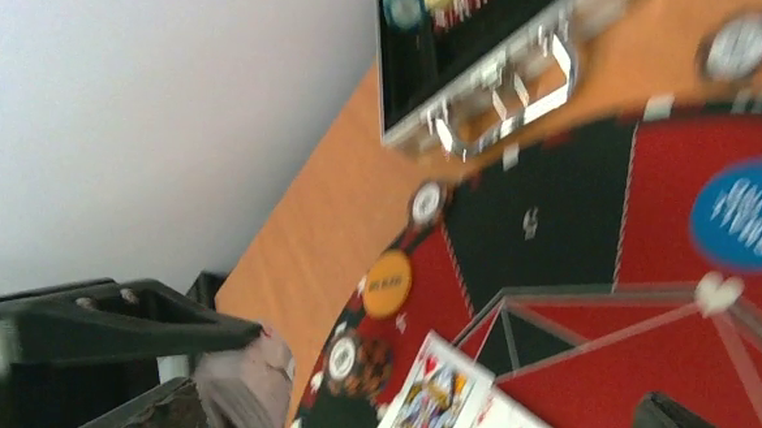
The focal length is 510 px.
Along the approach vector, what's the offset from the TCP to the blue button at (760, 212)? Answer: ~125 mm.
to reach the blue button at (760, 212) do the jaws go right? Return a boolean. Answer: True
